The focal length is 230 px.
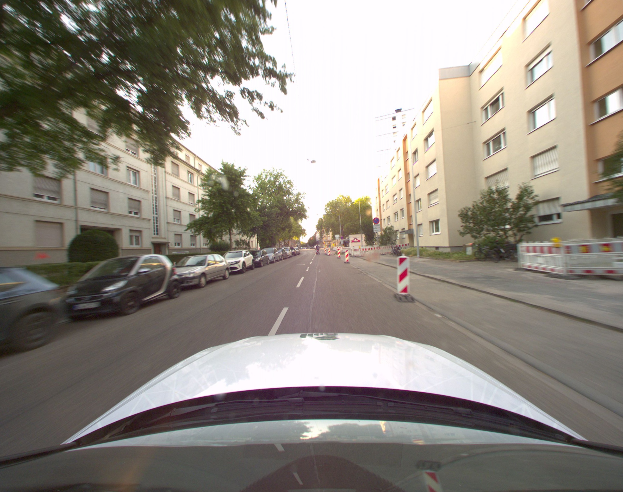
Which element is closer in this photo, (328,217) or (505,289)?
(505,289)

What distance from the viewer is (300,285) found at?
8.94 meters

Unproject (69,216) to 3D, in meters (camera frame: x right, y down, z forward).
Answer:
(-17.74, -2.04, 16.79)

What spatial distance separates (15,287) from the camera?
12.7 feet

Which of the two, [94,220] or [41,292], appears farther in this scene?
[94,220]

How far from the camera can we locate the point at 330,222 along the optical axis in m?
75.4

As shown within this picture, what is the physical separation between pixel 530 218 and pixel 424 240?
41.8 feet

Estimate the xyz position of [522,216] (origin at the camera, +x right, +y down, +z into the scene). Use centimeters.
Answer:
(1119, -149, 1265)

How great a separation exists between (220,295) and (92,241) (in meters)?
10.4

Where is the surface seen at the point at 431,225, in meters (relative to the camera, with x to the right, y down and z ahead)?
(11.68, -1.90, 23.52)

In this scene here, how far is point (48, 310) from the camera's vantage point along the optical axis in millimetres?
4349

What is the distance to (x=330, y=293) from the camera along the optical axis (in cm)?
745

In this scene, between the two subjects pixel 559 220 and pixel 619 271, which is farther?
pixel 559 220

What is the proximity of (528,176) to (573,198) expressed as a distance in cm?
326

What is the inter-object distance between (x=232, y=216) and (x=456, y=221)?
808 inches

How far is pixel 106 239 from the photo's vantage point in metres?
13.1

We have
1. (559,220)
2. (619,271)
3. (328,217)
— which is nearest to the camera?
(619,271)

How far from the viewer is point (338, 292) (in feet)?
25.0

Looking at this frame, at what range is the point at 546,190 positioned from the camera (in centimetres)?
1320

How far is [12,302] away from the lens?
12.0 ft

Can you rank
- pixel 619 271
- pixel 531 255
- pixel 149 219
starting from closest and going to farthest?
1. pixel 619 271
2. pixel 531 255
3. pixel 149 219

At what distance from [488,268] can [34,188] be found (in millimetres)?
26411

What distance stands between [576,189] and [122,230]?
32.1 m
